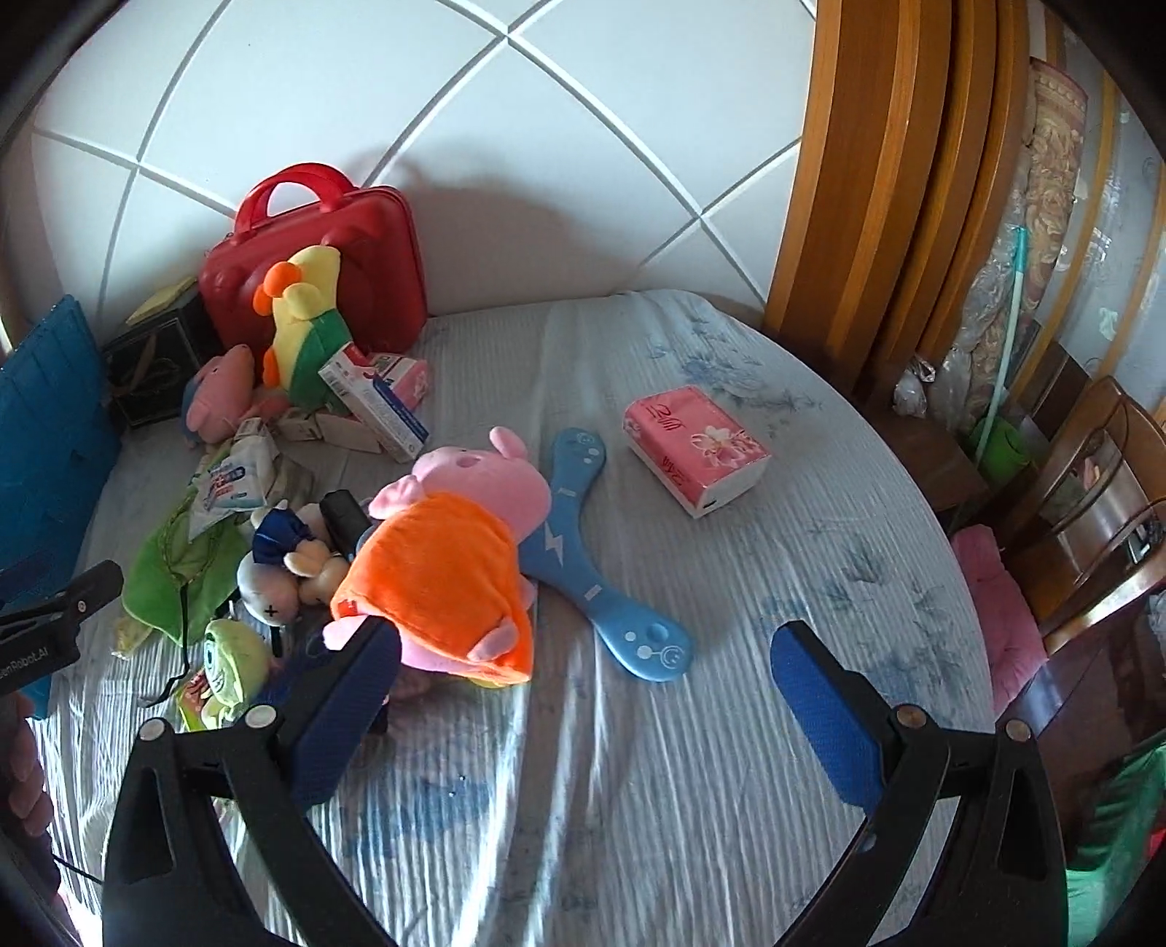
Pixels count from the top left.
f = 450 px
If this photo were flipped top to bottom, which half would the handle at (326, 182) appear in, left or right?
left
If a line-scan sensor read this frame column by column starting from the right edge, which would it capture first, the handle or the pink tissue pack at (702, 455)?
the pink tissue pack
